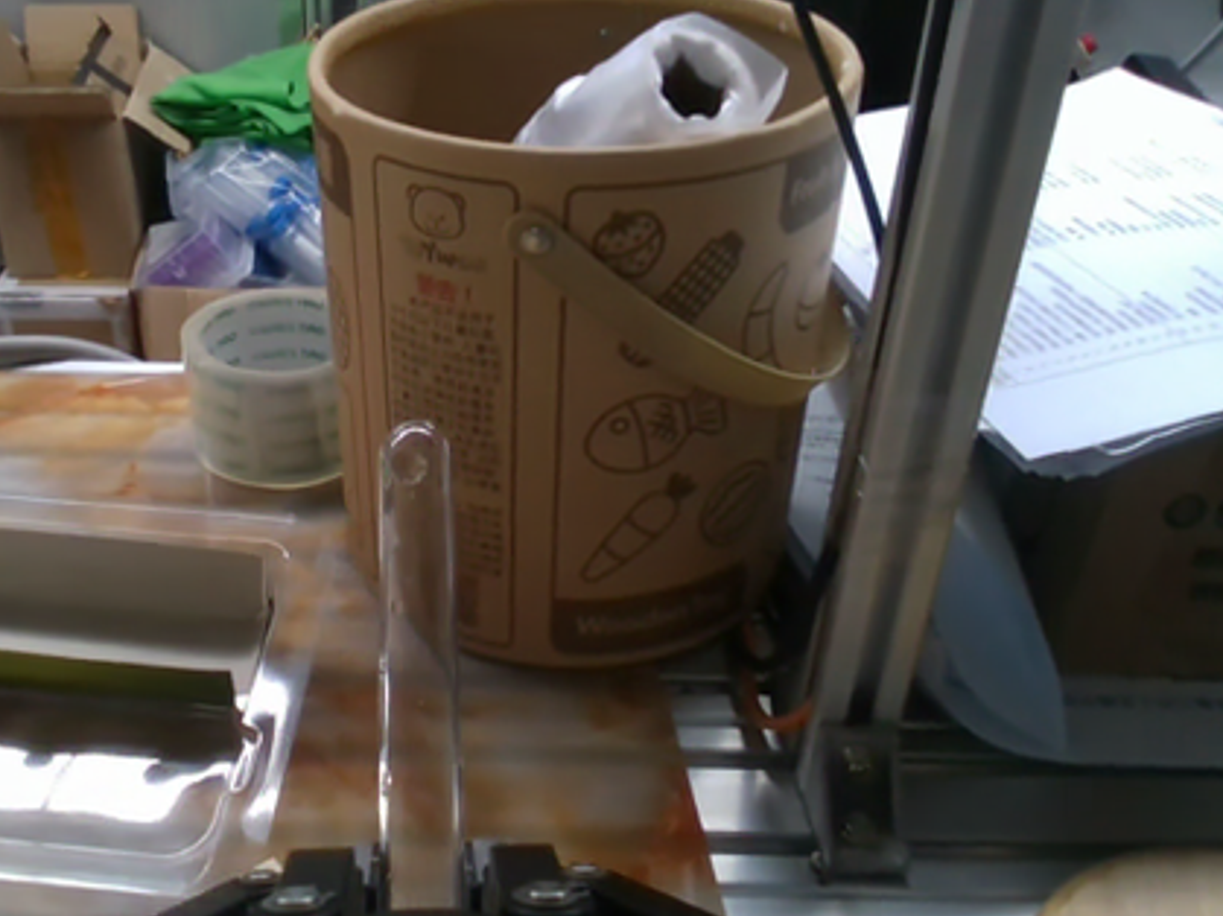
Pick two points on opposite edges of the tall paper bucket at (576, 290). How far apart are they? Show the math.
True size ≈ 18.3 cm
Opposite edges: (337, 342), (828, 299)
Apparent size = √((828 - 337)² + (342 - 299)²) = 493 px
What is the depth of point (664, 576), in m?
0.505
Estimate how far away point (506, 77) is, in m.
0.548
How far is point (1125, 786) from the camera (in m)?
0.490
